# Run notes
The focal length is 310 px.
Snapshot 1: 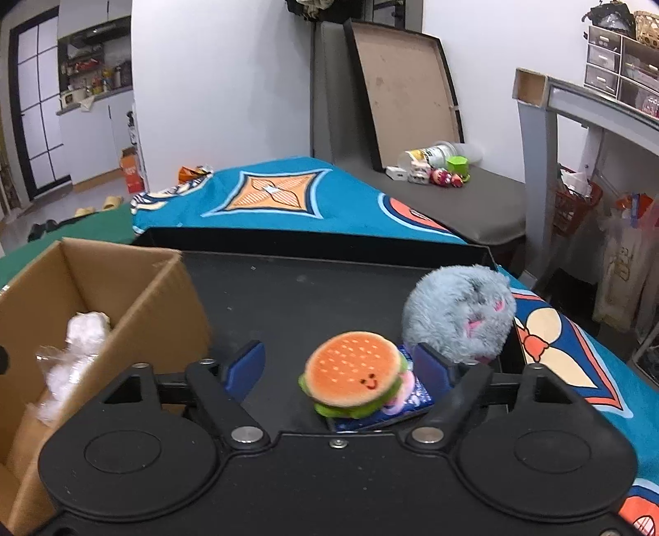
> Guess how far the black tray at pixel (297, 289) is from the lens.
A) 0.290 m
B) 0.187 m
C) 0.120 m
A
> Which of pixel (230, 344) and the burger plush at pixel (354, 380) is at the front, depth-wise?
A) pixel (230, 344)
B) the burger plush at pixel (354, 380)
B
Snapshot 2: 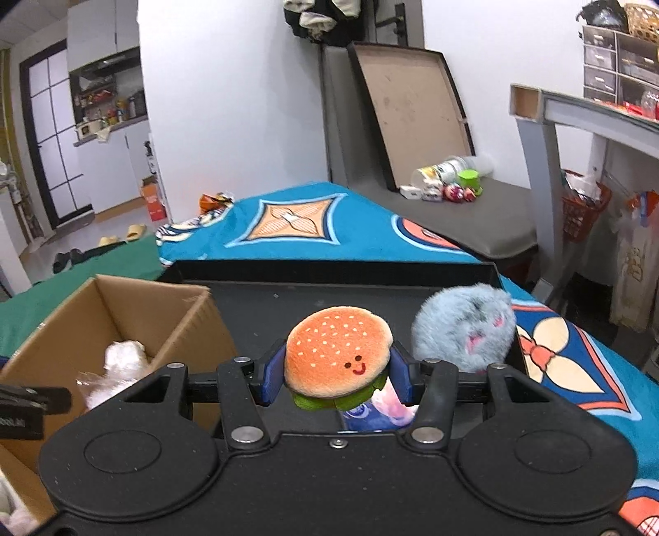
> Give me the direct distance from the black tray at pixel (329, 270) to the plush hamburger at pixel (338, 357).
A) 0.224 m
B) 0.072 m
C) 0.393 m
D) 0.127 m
A
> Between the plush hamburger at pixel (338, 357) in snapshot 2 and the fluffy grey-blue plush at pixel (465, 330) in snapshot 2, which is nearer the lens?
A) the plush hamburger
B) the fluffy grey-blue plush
A
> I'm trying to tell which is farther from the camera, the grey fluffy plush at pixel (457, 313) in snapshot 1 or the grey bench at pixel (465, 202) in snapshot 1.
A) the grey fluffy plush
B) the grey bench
B
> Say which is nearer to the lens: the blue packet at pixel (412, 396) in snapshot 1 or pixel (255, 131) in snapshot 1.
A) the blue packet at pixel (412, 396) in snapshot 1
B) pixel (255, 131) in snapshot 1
A
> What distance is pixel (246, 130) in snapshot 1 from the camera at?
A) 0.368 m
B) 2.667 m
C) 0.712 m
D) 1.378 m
D
